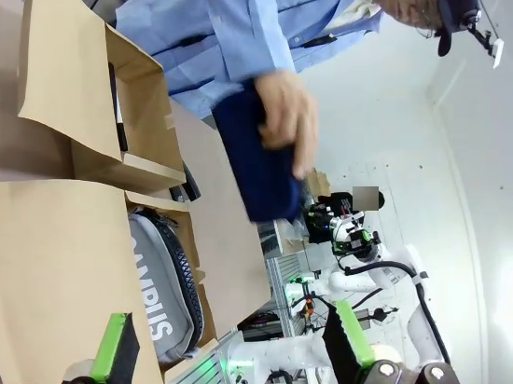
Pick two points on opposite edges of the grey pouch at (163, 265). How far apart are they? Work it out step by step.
Physical size ≈ 20.4 cm
Opposite edges: (152, 212), (184, 357)
Size in the image = sqrt((184 - 152)^2 + (357 - 212)^2) = 148 px
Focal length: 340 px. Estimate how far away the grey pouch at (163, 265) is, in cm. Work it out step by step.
Distance from the camera = focal length * physical size / size in the image = 340 * 20.4 / 148 = 46.9 cm
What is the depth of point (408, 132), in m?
2.948
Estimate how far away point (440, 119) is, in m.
2.807
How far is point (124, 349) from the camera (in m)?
0.121
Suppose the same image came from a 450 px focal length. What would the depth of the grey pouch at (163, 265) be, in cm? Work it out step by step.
Distance from the camera = focal length * physical size / size in the image = 450 * 20.4 / 148 = 62.0 cm
